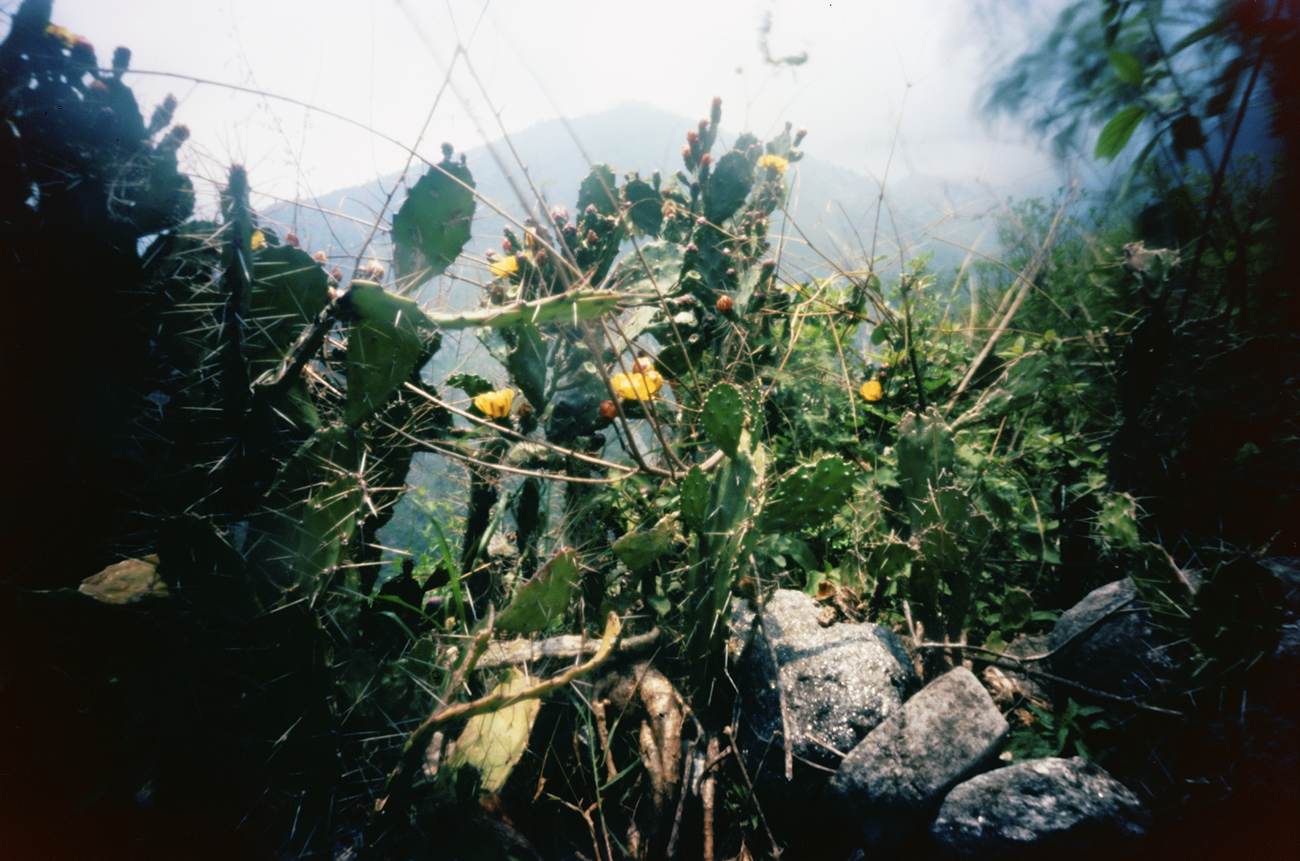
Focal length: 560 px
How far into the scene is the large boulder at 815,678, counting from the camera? Seen from the camera, the large boulder at 815,678 lies at a depth of 85.3 cm.
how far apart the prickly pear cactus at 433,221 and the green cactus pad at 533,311 A string stretched from the prickly pear cactus at 433,221 to the green cactus pad at 533,311 would measure 25.4 cm.
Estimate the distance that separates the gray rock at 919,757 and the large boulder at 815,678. The straight-line distance between the gray rock at 919,757 and the large boulder at 815,678 is 16.6 cm.
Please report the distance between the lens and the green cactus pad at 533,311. The depth of the green cactus pad at 533,311 is 72.7 cm.
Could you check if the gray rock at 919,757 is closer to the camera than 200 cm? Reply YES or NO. YES
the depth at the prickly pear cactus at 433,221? The camera is separated from the prickly pear cactus at 433,221 by 83.2 cm.
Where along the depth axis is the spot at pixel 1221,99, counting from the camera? The spot at pixel 1221,99 sits 61.8 cm from the camera.
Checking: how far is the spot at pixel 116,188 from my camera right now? The spot at pixel 116,188 lies at roughly 64.4 cm from the camera.
